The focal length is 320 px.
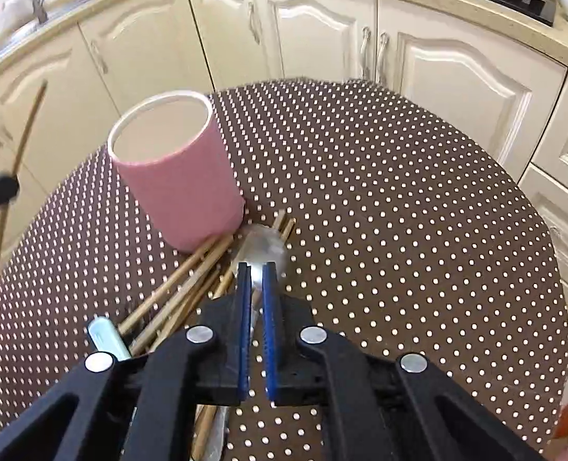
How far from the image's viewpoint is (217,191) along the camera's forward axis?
225 millimetres

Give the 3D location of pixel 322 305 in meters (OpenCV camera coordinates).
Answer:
(0.028, 0.054, 0.227)

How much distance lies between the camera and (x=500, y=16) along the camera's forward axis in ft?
1.159

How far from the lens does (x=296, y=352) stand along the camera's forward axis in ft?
0.272

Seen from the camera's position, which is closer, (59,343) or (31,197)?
(59,343)

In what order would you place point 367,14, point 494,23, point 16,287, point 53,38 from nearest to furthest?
1. point 16,287
2. point 494,23
3. point 367,14
4. point 53,38

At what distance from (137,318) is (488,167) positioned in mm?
351

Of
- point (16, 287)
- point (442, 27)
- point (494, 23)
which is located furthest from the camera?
point (442, 27)

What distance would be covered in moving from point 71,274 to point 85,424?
0.264 metres

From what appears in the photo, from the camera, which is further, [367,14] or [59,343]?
[367,14]

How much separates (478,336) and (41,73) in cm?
122.4

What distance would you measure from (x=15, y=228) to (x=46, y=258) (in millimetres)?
1112

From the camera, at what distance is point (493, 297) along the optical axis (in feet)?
0.689

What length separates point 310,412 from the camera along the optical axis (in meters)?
0.186

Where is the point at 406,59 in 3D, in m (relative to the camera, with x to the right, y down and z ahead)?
(0.266, -0.348, 0.575)

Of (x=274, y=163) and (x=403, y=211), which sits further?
(x=274, y=163)

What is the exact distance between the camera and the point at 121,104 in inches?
41.03

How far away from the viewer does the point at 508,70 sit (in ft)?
1.369

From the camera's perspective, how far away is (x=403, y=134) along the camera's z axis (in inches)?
12.39

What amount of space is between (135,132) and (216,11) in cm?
97.5

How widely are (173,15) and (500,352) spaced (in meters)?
1.301

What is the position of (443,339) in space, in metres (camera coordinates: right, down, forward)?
(0.114, 0.079, 0.201)

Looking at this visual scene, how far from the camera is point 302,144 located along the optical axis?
0.321 m
